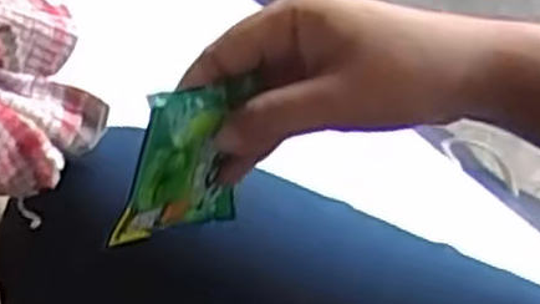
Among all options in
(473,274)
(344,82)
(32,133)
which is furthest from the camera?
(473,274)

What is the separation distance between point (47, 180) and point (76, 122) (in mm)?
36

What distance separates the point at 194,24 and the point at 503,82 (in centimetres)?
118.4

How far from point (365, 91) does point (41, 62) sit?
196 millimetres

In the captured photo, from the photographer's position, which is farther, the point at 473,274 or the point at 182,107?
the point at 473,274

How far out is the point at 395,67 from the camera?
39.0cm

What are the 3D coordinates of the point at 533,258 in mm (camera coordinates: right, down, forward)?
(337, 137, 1247)

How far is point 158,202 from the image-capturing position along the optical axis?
40.2 centimetres

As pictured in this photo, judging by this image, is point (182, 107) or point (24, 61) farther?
point (24, 61)

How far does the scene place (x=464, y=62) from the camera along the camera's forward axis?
0.395 m

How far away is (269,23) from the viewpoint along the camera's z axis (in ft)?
1.306

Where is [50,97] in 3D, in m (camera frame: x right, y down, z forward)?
(-0.115, -0.028, 0.487)

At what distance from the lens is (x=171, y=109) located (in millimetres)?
384

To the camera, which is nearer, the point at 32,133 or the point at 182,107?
the point at 182,107

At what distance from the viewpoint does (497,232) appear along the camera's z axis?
1.234 meters

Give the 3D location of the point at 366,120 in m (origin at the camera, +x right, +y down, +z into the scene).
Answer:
(0.040, -0.013, 0.396)

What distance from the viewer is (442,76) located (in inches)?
15.61

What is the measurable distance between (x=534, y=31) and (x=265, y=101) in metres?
0.115

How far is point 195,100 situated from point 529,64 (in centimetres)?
13.8

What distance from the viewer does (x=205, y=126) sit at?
15.80 inches

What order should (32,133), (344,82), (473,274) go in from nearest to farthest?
1. (344,82)
2. (32,133)
3. (473,274)

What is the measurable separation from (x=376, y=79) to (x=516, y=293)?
0.194m

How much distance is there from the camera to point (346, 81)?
1.272 feet
